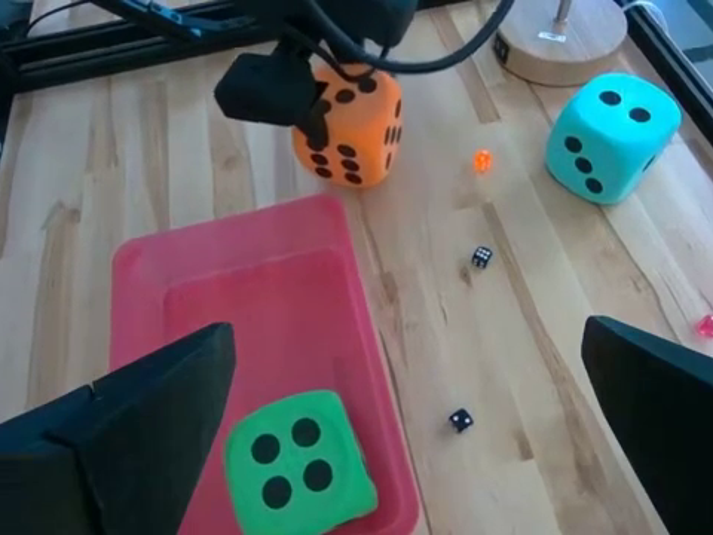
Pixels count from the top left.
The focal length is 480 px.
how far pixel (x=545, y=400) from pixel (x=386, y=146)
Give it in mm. about 244 mm
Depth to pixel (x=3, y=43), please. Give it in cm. about 57.8 cm
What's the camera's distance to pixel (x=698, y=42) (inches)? about 67.4 in
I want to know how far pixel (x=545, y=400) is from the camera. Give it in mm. about 364 mm
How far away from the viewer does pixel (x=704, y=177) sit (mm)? about 443 mm
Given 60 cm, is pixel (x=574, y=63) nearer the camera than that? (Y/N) Y
